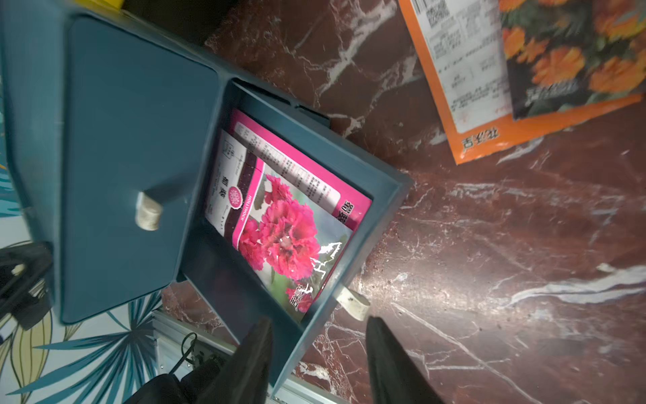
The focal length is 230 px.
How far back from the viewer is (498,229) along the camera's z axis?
20.1 centimetres

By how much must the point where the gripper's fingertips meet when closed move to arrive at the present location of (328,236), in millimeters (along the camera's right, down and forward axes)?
(9, -21, 101)

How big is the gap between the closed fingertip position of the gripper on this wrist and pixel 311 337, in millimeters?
105

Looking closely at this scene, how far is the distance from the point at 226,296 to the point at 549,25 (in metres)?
0.34

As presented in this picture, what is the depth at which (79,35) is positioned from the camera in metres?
0.10

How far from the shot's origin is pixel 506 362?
20.6 centimetres

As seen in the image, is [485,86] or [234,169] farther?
[234,169]

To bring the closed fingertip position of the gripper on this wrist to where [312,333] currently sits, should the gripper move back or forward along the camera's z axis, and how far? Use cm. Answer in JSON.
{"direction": "forward", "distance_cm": 8.2}

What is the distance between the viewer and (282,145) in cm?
22.0

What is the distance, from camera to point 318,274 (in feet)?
0.68

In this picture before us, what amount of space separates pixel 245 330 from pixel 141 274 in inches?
3.86

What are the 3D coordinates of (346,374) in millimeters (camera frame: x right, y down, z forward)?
(38, 217, 301)

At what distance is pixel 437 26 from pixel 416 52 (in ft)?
0.08

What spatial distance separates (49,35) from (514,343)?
359mm

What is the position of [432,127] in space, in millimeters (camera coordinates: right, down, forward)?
(113, -65, 222)

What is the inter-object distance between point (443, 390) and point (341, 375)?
0.411ft

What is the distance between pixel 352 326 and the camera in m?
0.29

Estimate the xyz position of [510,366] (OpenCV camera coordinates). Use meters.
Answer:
(0.175, 0.142, 0.205)

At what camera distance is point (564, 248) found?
0.588 feet

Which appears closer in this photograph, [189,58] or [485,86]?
[189,58]

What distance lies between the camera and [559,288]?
7.19 inches

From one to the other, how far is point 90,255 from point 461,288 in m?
0.30

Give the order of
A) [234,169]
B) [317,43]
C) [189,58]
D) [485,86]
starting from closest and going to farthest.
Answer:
[189,58] → [485,86] → [234,169] → [317,43]

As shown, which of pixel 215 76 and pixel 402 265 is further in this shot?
pixel 402 265

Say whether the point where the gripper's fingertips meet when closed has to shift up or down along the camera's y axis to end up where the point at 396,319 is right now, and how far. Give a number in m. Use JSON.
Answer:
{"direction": "down", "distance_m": 0.077}

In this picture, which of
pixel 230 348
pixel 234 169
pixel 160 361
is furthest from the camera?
pixel 160 361

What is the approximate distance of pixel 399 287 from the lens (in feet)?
0.83
